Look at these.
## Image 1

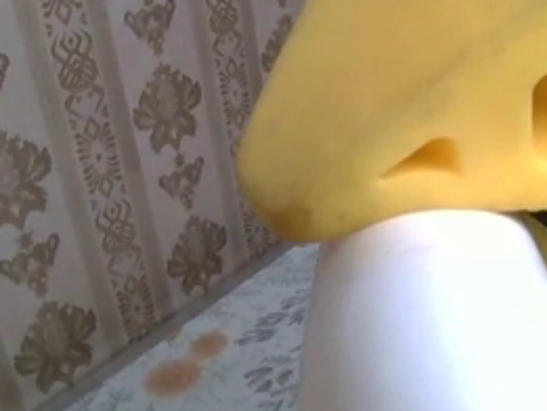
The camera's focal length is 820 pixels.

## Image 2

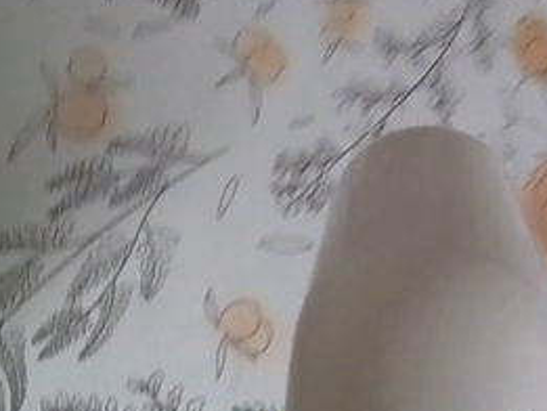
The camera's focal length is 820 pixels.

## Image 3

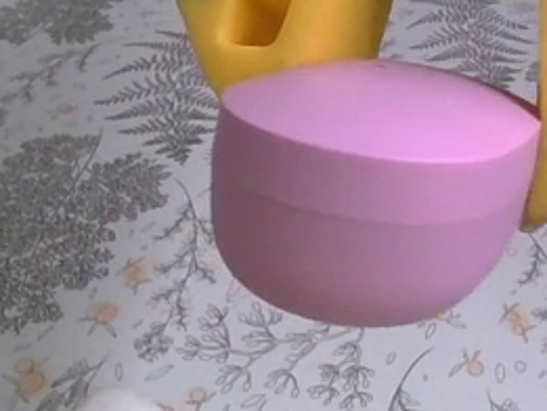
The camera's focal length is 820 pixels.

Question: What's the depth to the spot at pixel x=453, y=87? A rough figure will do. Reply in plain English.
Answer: Along the camera's viewing axis, the spot at pixel x=453, y=87 is 12 cm out.

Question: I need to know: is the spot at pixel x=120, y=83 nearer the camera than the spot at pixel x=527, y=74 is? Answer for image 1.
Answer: No

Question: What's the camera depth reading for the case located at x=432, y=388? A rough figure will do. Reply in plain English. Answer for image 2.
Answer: From where the picture was taken, the case located at x=432, y=388 is about 5 cm away.

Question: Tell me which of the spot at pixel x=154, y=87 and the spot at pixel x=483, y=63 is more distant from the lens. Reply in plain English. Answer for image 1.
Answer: Between the spot at pixel x=154, y=87 and the spot at pixel x=483, y=63, the more distant from the lens is the spot at pixel x=154, y=87.

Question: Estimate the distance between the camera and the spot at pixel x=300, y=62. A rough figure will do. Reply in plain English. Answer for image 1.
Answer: From where the picture was taken, the spot at pixel x=300, y=62 is about 7 cm away.

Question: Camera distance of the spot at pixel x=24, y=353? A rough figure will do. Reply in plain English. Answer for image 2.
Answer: Looking through the camera, the spot at pixel x=24, y=353 is about 18 cm away.

